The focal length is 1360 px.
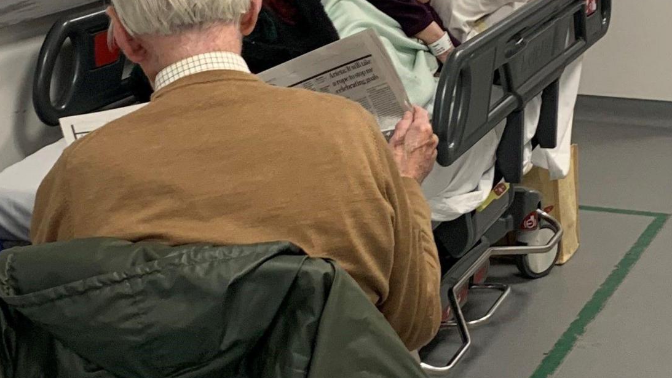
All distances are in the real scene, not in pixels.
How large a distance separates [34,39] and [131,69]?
0.24 meters

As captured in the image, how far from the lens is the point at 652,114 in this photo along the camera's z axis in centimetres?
522

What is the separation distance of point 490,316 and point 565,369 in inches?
13.7

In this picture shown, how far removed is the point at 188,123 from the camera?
62.1 inches

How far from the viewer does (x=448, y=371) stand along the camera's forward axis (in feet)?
10.2

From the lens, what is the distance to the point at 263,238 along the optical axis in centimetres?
152

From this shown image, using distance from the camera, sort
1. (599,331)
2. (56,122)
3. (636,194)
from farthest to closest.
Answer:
(636,194) → (599,331) → (56,122)

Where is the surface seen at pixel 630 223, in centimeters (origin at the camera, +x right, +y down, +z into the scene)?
(90, 10, 411)

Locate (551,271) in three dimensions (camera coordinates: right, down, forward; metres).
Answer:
(0.60, 0.23, 3.75)

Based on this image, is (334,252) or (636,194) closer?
(334,252)

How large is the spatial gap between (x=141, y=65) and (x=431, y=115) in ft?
3.32

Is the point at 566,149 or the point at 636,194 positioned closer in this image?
the point at 566,149

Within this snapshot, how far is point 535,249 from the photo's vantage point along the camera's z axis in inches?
135

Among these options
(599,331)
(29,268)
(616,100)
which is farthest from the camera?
(616,100)

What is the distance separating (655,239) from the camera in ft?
13.0

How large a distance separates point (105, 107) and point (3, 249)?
672 mm

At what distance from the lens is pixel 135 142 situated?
5.15 feet

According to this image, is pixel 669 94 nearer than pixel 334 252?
No

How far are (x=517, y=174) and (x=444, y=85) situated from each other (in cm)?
58

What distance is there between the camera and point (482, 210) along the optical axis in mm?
3064

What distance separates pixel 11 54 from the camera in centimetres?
284

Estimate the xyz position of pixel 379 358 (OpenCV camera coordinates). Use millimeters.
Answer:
(45, 173, 1384)

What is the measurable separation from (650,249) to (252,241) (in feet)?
8.45
